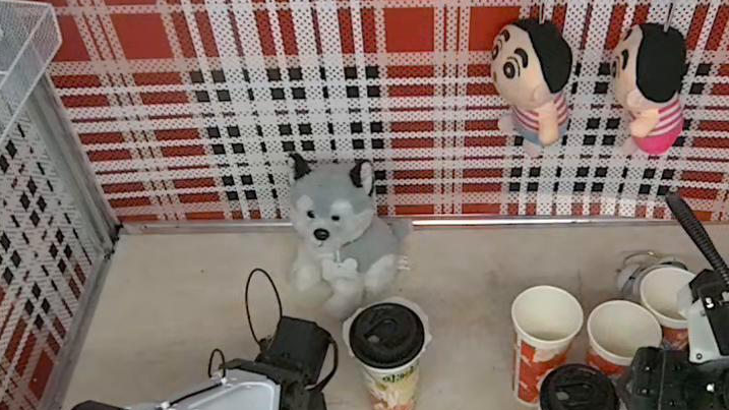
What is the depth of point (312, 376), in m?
0.82
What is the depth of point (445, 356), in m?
1.10
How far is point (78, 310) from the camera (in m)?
1.19
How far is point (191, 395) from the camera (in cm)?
59.9
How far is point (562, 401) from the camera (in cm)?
81.0
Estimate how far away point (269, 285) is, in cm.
85.5
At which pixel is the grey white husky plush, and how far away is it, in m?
(346, 247), 1.044 m
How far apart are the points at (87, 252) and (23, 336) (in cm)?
23.4
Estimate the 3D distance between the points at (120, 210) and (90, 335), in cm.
25.7
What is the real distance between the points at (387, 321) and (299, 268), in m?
0.31
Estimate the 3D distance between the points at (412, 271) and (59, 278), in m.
0.54
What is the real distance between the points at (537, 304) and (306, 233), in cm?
33.2
